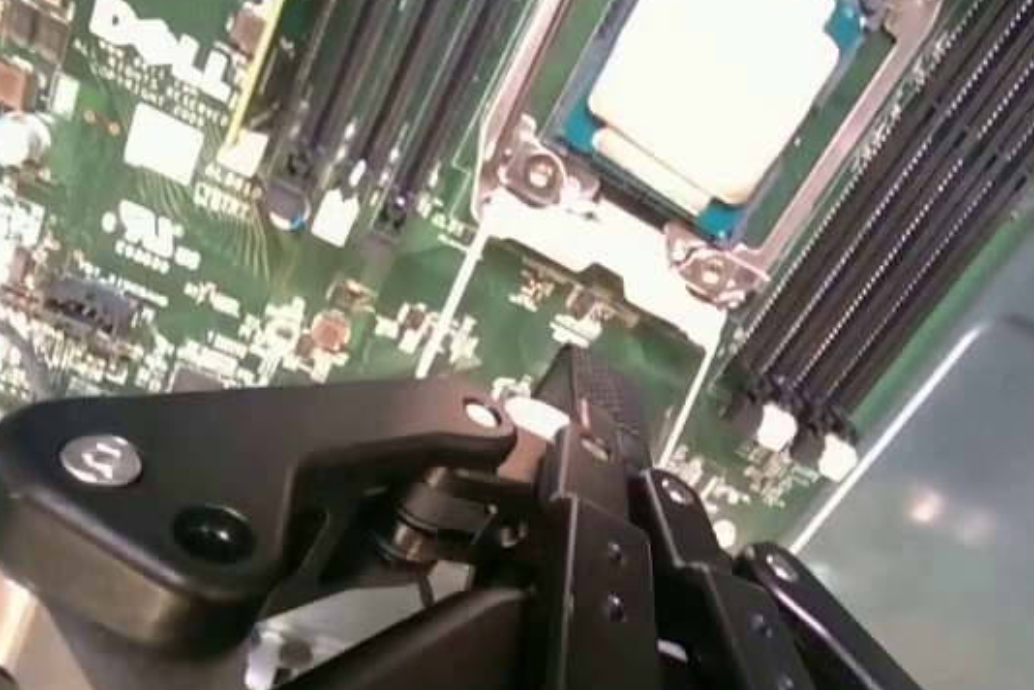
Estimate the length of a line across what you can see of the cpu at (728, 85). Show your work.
Physical size: about 4.6 cm
Opposite edges: (609, 13), (798, 127)
Apparent size = sqrt((798 - 609)^2 + (127 - 13)^2) = 221 px
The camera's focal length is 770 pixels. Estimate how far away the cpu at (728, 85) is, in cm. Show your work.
Depth = focal length * physical size / apparent size = 770 * 4.6 / 221 = 16.0 cm
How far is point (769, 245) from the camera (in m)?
0.182
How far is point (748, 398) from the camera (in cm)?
18.6
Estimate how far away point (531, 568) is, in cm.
9.6
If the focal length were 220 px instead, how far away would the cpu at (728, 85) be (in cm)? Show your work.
Depth = focal length * physical size / apparent size = 220 * 4.6 / 221 = 4.6 cm
